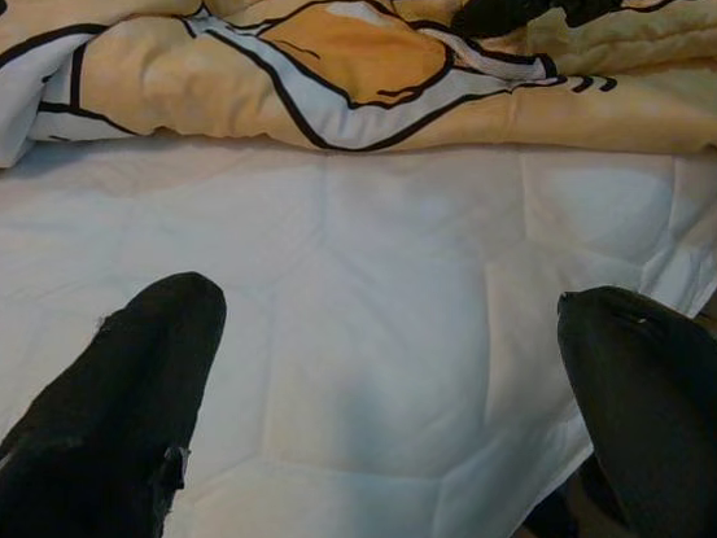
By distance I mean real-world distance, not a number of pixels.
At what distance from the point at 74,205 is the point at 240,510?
0.642 ft

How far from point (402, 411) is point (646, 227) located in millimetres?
199

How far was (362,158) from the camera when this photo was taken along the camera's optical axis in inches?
12.28

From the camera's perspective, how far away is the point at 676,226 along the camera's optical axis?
34.9 cm

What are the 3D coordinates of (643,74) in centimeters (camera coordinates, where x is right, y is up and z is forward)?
(18.0, 12.3, 33.4)

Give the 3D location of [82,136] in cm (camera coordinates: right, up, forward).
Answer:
(-16.3, 7.8, 30.6)

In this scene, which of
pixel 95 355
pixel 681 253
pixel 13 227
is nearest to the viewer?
pixel 95 355

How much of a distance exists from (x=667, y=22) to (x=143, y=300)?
14.70 inches

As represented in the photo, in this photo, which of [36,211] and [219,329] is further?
[36,211]

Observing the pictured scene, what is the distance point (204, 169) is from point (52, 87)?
0.293 ft

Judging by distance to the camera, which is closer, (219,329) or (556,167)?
(219,329)

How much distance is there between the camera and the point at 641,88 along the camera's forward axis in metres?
0.326

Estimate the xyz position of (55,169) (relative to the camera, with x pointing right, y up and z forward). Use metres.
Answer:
(-0.184, 0.061, 0.314)

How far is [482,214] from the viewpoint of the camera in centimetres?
30.2

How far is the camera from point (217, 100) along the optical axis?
0.947ft

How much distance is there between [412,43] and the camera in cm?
32.8

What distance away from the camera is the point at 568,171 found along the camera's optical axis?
0.320 meters

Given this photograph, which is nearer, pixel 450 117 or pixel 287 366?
pixel 287 366

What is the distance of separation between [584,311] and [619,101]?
274 millimetres

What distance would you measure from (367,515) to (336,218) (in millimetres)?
150

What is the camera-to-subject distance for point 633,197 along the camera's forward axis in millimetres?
327

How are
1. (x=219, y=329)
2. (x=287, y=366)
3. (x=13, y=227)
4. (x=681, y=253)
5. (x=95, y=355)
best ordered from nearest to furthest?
(x=95, y=355)
(x=219, y=329)
(x=287, y=366)
(x=13, y=227)
(x=681, y=253)

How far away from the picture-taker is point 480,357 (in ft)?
0.896
